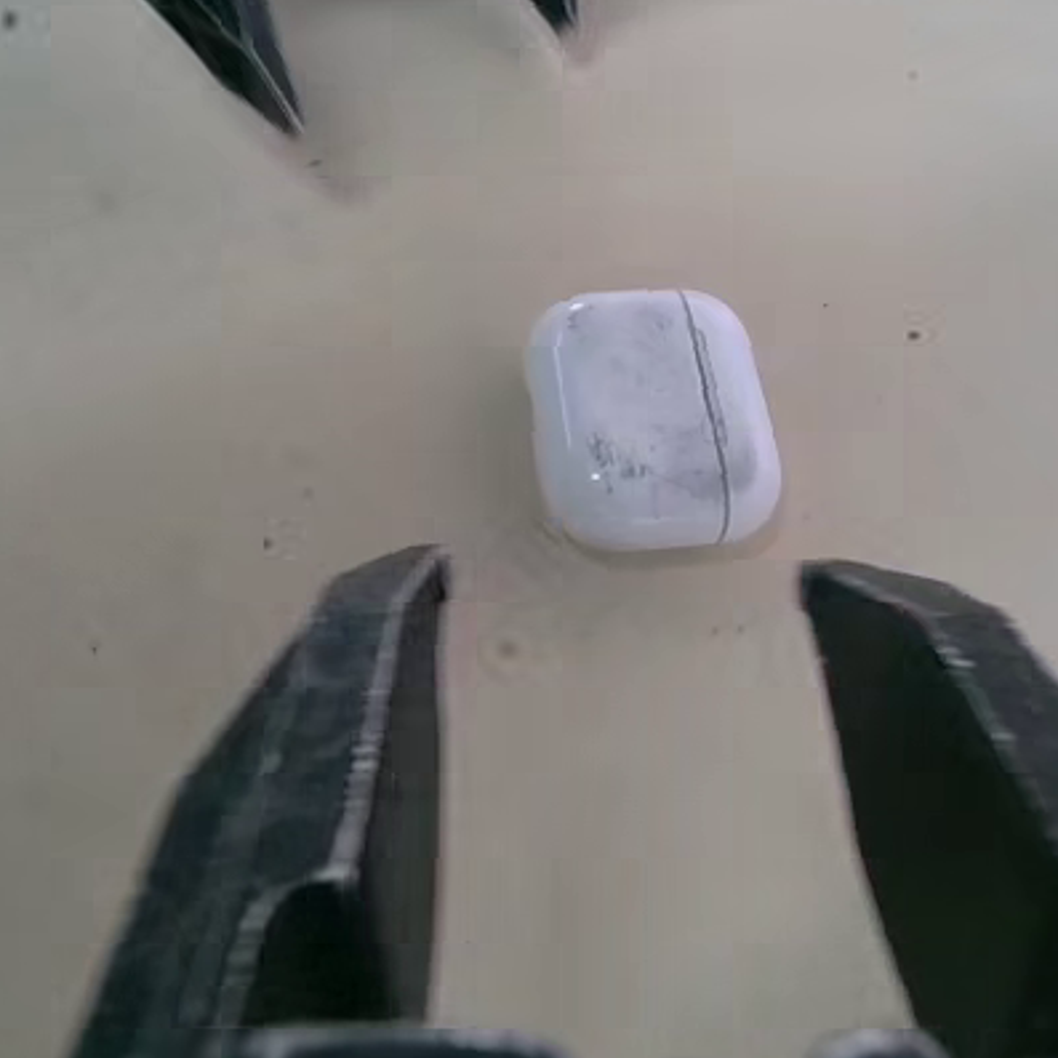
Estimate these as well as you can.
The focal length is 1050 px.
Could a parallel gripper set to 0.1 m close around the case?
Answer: yep
